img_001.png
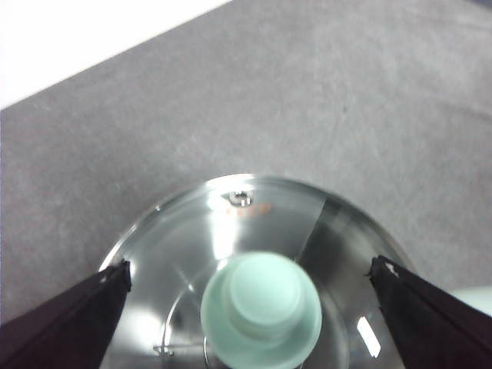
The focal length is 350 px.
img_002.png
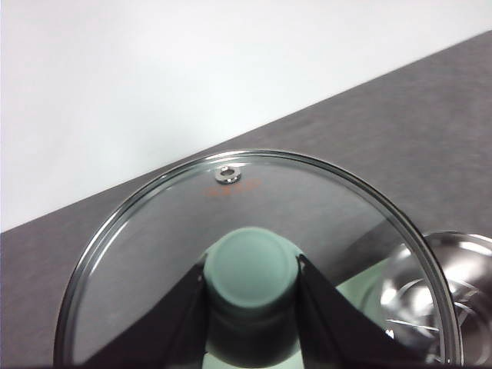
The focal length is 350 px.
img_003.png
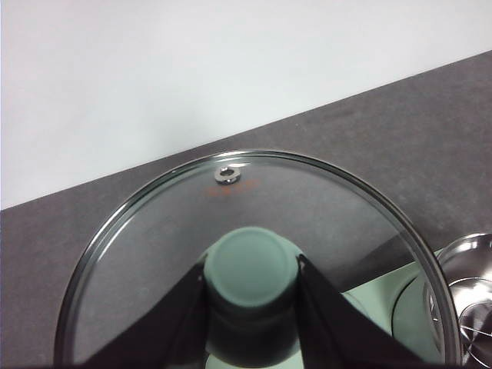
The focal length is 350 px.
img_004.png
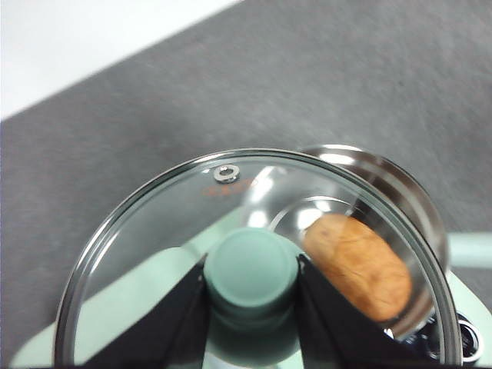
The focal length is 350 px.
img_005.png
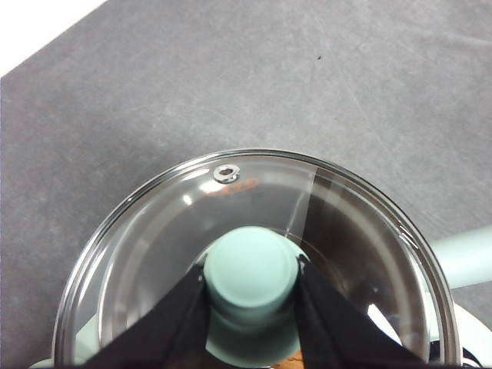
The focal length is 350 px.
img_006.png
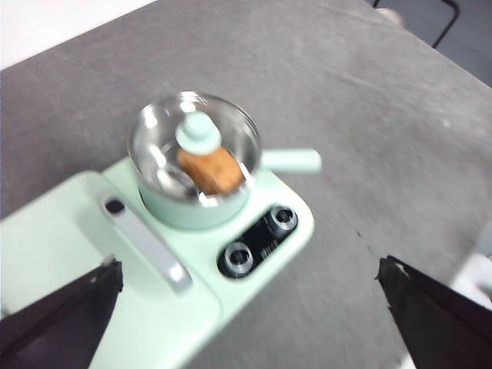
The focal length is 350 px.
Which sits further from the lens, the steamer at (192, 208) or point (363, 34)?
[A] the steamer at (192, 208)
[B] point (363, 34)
B
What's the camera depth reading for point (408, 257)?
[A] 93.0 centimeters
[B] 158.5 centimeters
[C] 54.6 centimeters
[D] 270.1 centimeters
C
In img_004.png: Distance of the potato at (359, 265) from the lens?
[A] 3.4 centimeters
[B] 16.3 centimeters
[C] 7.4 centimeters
B
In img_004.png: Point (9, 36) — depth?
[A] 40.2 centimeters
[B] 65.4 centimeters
A
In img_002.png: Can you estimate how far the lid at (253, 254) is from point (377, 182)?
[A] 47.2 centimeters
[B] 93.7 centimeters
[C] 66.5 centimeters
A
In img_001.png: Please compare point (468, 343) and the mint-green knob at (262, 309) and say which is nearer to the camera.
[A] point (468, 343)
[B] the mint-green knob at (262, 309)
A
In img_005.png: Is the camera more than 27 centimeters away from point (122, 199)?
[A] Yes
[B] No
A
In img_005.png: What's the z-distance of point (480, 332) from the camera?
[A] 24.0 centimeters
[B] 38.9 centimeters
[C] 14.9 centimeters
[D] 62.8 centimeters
A
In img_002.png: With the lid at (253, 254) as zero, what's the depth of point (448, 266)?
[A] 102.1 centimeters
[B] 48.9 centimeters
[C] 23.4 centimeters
C
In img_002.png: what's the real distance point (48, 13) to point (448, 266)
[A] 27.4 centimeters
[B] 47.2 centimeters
B
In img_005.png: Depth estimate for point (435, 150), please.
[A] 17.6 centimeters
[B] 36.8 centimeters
B
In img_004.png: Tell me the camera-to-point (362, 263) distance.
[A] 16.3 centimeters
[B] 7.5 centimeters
A
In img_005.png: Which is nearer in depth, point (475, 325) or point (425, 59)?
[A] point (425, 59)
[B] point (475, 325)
B
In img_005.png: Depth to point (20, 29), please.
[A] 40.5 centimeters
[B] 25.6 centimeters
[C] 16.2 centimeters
A
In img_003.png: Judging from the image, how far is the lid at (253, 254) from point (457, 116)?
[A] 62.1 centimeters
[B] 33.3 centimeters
A
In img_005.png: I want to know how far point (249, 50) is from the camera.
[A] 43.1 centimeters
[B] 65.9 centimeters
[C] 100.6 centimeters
A
